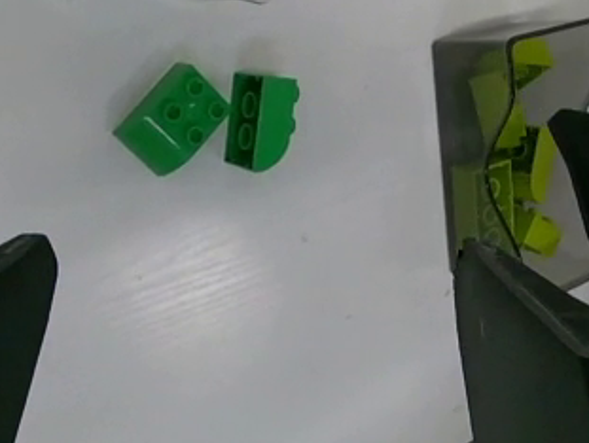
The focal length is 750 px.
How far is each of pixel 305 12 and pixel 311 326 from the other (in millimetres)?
180

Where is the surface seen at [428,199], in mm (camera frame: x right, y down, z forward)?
(84, -14, 469)

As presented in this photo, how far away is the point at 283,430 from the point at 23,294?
1.095 feet

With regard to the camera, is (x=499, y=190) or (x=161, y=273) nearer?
(x=161, y=273)

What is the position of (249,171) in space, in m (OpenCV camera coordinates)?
(-0.023, -0.025, 0.366)

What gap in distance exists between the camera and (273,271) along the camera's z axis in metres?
0.419

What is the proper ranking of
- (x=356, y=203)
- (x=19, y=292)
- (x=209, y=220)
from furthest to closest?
(x=356, y=203)
(x=209, y=220)
(x=19, y=292)

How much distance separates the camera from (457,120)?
46.4cm

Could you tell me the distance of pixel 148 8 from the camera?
346mm

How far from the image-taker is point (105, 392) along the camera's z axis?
0.379 m

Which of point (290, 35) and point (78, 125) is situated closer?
point (78, 125)

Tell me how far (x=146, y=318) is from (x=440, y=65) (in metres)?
0.228

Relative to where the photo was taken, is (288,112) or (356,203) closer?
(288,112)

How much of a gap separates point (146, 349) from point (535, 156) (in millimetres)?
259

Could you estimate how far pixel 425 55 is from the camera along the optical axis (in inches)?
17.45

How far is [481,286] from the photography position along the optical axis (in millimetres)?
124

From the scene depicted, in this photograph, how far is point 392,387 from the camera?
488 mm

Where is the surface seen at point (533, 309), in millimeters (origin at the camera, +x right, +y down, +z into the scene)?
(32, 12, 103)

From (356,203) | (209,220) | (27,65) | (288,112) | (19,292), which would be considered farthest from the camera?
(356,203)

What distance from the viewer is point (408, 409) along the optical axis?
19.70 inches

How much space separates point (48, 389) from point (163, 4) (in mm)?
194

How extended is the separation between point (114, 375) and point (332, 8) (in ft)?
0.739

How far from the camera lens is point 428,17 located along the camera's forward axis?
1.439 feet
